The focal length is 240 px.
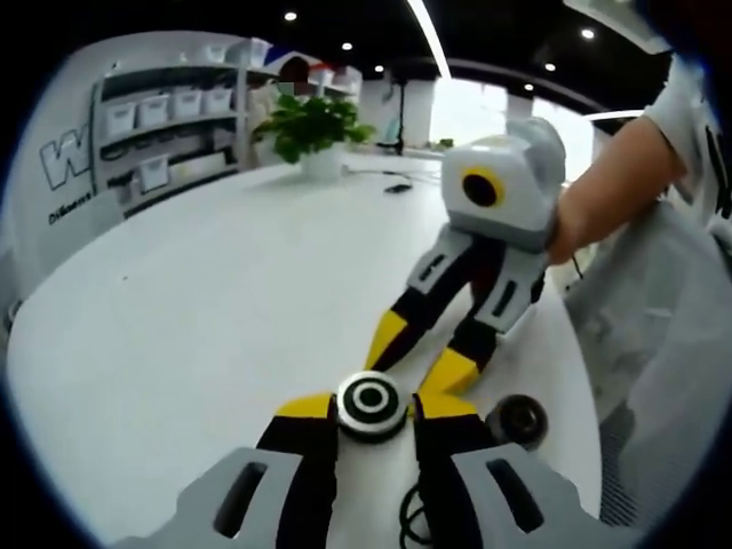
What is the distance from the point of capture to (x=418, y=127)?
13.534 feet

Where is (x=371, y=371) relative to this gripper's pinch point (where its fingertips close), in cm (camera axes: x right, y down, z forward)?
(-0.4, -0.4, 2.4)

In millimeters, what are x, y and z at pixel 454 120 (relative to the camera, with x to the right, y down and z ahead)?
(1589, -3100, 3785)

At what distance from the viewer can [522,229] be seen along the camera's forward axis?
0.409 ft

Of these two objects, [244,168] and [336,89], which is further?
[336,89]

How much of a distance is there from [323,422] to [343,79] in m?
4.374

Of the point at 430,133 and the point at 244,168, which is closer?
the point at 244,168

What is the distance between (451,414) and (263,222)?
1.372ft

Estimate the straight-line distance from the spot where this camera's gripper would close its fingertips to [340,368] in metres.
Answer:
0.054

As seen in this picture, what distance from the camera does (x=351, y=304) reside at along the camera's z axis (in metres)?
0.222

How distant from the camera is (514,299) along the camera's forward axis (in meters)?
0.126

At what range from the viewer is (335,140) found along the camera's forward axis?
25.26 inches

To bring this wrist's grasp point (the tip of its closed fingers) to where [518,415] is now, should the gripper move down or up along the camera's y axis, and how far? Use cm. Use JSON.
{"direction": "down", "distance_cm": 2.1}

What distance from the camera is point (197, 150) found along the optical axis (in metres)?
1.755

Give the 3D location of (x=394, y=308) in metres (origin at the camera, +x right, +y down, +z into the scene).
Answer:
(0.015, 0.019, 0.166)

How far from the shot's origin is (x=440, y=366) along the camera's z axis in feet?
0.416

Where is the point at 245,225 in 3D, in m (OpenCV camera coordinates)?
(-0.227, -0.098, 0.385)

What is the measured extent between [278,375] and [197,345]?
85 mm

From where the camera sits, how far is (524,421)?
0.345 feet

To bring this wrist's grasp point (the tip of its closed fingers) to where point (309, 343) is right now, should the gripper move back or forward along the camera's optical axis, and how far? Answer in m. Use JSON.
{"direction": "forward", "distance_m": 0.064}

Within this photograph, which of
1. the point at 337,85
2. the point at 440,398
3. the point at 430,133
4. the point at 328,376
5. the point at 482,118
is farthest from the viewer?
the point at 430,133

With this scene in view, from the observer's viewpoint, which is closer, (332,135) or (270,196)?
(270,196)

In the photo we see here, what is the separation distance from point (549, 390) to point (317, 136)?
753 mm

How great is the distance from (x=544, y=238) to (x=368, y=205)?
40.7 cm

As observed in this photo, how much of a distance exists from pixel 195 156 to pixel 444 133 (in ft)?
13.872

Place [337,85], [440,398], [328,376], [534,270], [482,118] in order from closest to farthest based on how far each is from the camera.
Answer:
[440,398] < [534,270] < [328,376] < [337,85] < [482,118]

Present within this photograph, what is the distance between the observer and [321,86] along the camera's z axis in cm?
254.9
